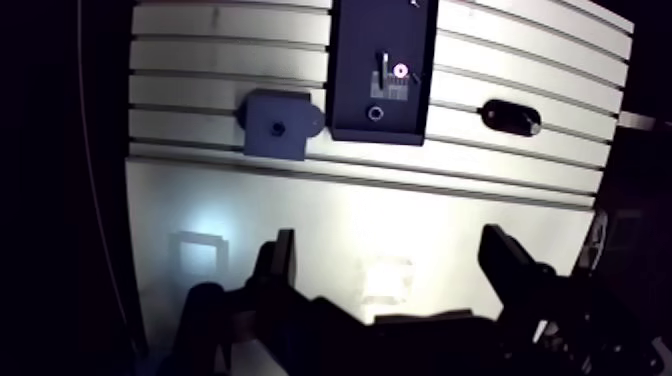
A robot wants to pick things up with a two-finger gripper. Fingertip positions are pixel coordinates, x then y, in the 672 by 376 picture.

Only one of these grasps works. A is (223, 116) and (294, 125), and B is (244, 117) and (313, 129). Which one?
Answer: B

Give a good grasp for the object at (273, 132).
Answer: [[243, 120], [314, 126]]

